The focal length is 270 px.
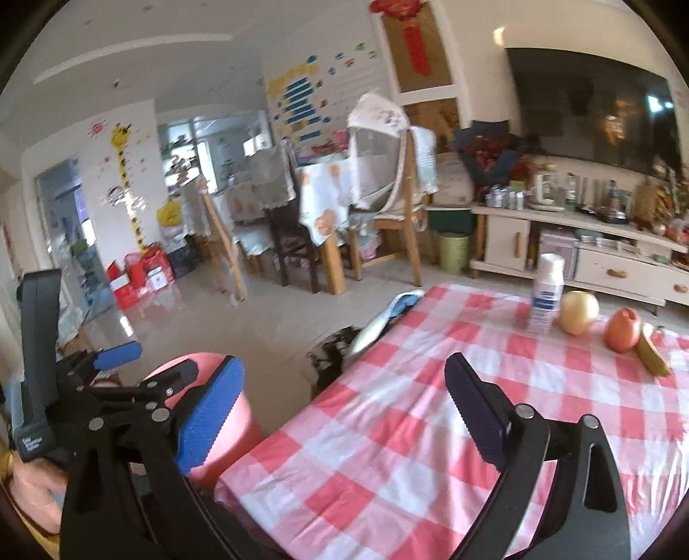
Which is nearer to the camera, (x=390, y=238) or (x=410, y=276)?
(x=410, y=276)

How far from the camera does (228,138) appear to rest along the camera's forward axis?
13.300ft

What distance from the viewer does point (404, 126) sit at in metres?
1.200

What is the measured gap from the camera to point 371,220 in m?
1.489

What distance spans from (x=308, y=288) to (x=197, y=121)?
3766 mm

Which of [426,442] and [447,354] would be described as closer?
[426,442]

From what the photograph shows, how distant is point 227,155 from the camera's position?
4.135 meters

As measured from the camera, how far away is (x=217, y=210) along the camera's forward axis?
1504mm

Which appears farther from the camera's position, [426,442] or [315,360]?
[315,360]

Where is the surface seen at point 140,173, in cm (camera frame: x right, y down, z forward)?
(-247.2, -133.9, 225.3)

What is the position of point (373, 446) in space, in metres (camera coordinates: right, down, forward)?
(0.032, 0.190, 0.270)

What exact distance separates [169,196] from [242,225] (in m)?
1.676

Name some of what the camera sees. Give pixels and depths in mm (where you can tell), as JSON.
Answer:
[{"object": "bucket", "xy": [233, 414]}, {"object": "white bottle", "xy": [546, 293], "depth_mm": 345}, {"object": "orange fruit", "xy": [622, 330]}, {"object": "yellow apple", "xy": [579, 312]}, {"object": "banana", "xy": [653, 353]}]

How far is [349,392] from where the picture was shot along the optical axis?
1.177 ft

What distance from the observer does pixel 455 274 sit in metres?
1.576

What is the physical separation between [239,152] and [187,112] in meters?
1.488

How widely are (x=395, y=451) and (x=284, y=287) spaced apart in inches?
66.52

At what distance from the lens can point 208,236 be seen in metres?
1.669
